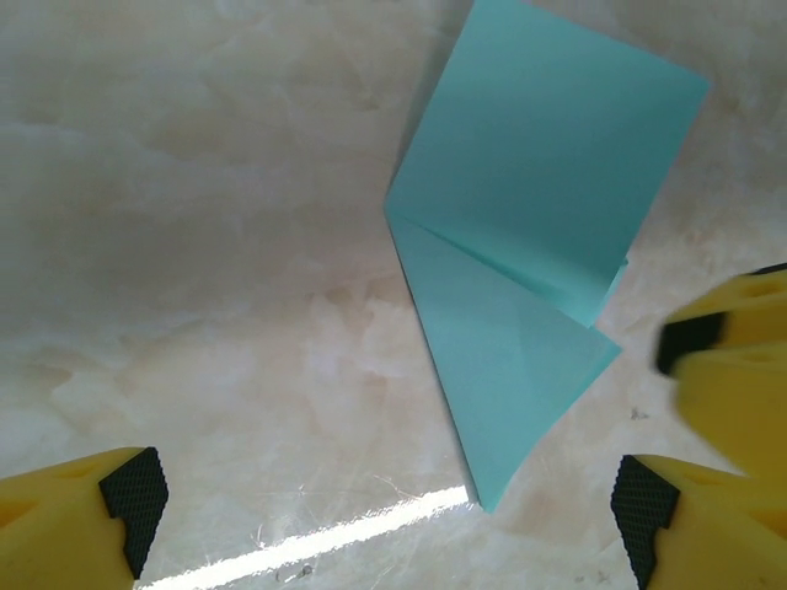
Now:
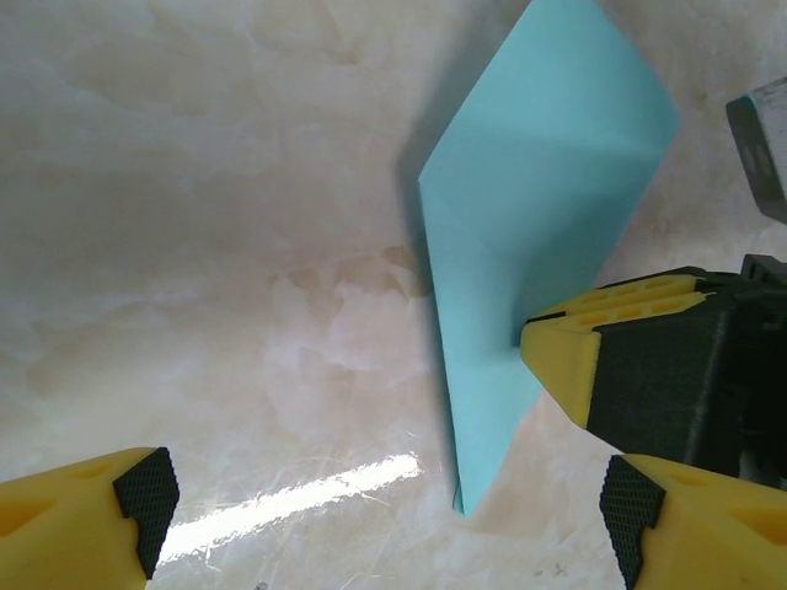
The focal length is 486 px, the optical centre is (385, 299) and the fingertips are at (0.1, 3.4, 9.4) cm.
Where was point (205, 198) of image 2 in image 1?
[252, 232]
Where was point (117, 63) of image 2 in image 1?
[180, 128]
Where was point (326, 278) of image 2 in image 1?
[358, 295]
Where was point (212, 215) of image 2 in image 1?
[257, 245]
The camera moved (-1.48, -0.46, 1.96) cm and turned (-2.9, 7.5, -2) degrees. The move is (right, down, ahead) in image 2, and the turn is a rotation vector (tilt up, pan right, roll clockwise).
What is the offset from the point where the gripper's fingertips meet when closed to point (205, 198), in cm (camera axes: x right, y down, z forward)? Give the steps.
In image 1: (252, 232)
Lens distortion: small
Corrected for the turn = (252, 232) rotated by (2.9, -7.5, 2) degrees = (182, 197)
Shift in x = 182 - 205 = -23 px
Pixels from centre = 182 - 385 = -203 px
Depth = (focal length * move right - pixels from centre * move ahead) / shift = (486 * (-1.48) - (-203) * 1.96) / (-23) = (-719.28 - (-397.88)) / (-23) = -321.4 / (-23) = 14.0 cm
Right of the camera = (x - centre x) * depth / focal length = (205 - 385) * 14.0 / 486 = -5.2 cm
Down from the camera = (y - centre y) * depth / focal length = (198 - 299) * 14.0 / 486 = -2.9 cm
From the fingertips = (right, down, depth) - fingertips = (-5.2, -2.9, 14.0) - (0.1, 3.4, 9.4) = (-5.3, -6.3, 4.6) cm
Between the fingers? no
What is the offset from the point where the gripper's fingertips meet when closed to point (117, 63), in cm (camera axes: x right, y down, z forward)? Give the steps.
In image 1: (180, 128)
Lens distortion: small, but the shift is too small to rely on once the turn is undone
Depth ~ 12.9 cm
Right of the camera ~ -7.2 cm
Down from the camera ~ -6.4 cm
From the fingertips = (right, down, depth) - fingertips = (-7.2, -6.4, 12.9) - (0.1, 3.4, 9.4) = (-7.3, -9.8, 3.5) cm
Between the fingers? no
